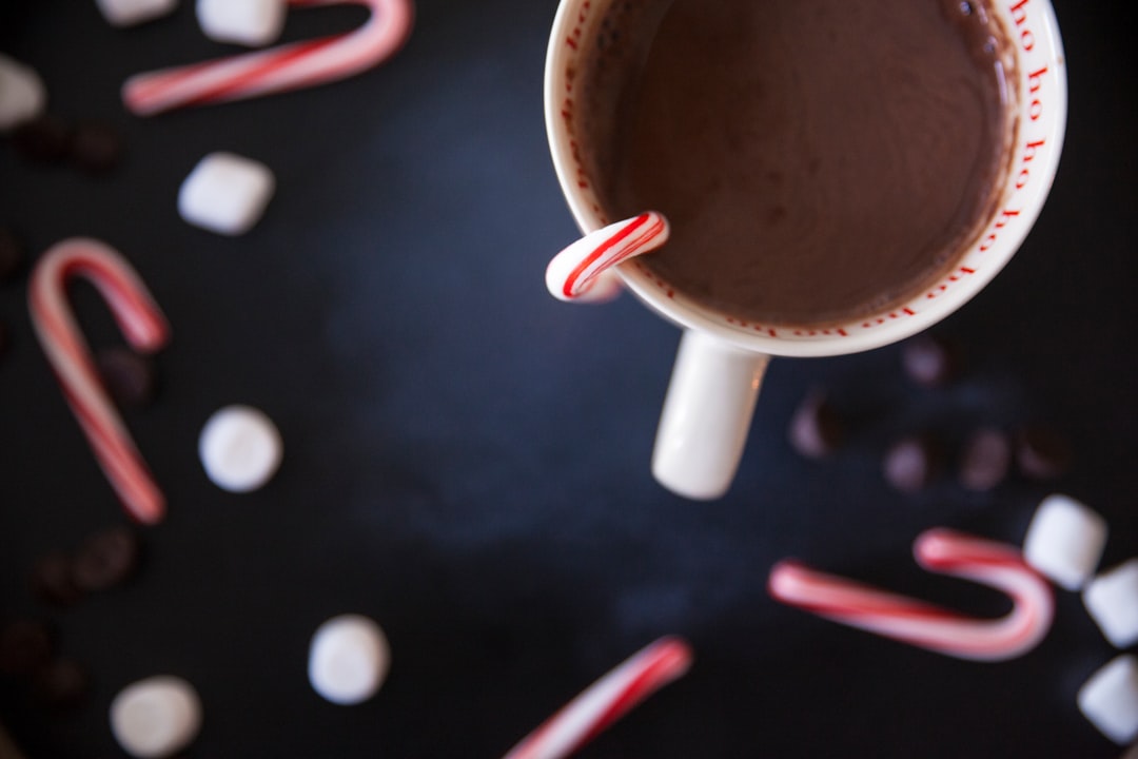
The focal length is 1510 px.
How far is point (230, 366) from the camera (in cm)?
32.0
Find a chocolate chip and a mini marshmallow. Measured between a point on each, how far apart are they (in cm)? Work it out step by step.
Chocolate chip: pixel (815, 427), depth: about 31.1 cm
Mini marshmallow: pixel (226, 194), depth: about 31.7 cm
Difference in the image plane: about 13.2 cm
Depth difference = 31.7 - 31.1 = 0.6 cm
Distance = sqrt(difference in the image plane^2 + depth difference^2) = sqrt(13.2^2 + 0.6^2) = 13.2 cm
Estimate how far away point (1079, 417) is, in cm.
31.8
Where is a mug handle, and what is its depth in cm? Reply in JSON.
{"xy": [707, 416], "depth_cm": 28.3}
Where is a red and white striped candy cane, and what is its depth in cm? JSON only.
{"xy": [81, 363], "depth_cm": 31.7}
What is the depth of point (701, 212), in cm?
26.8
